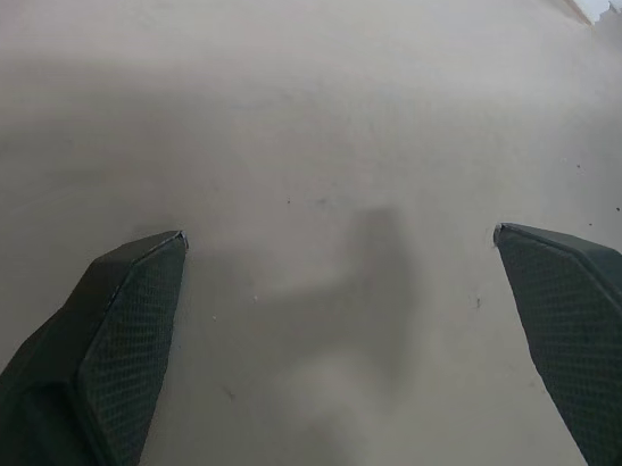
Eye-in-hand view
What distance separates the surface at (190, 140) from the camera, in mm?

120 millimeters.

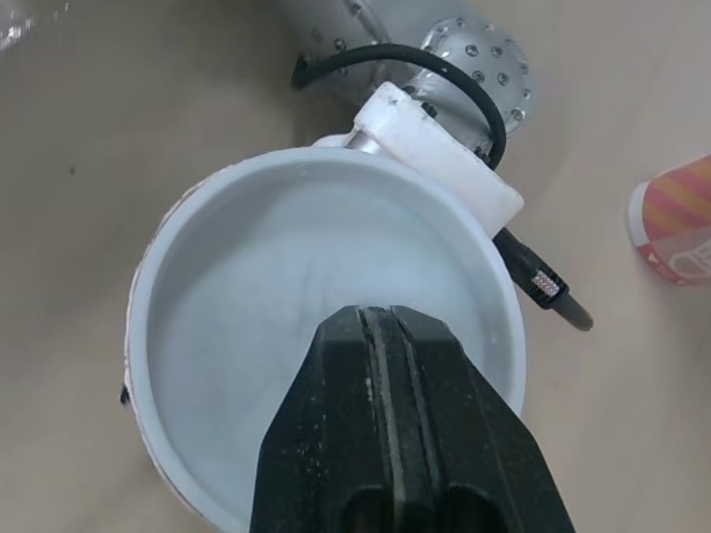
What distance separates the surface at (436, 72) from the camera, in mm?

186 millimeters.

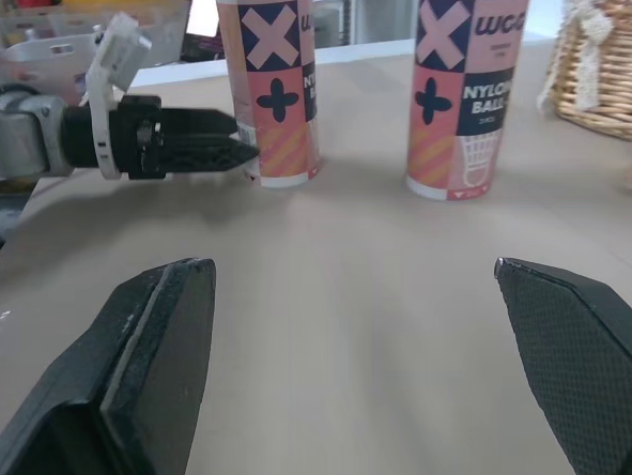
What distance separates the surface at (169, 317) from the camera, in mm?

67 millimeters.

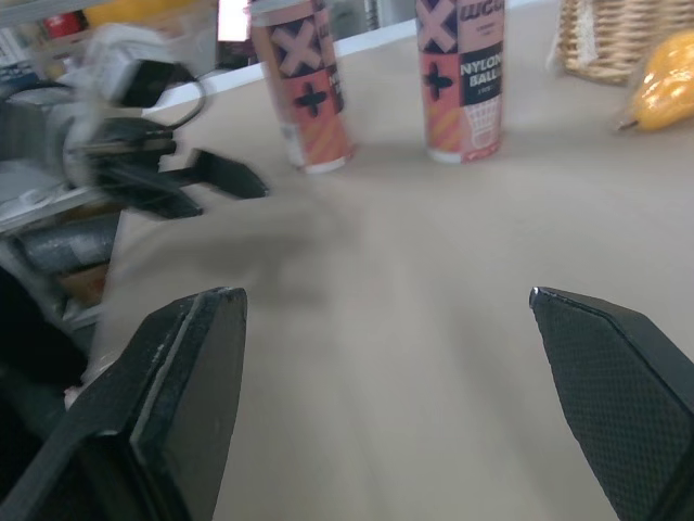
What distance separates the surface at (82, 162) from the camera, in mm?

277 millimeters.

